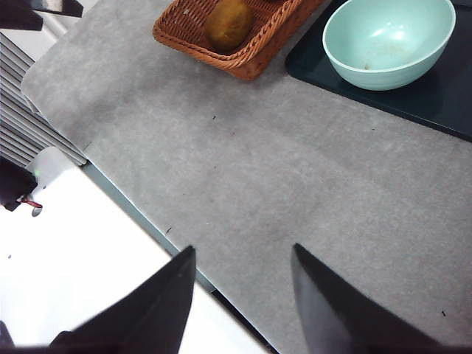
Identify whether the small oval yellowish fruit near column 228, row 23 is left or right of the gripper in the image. left
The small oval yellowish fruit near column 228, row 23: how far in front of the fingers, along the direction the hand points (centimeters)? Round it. 37cm
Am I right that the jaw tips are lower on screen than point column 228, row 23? yes
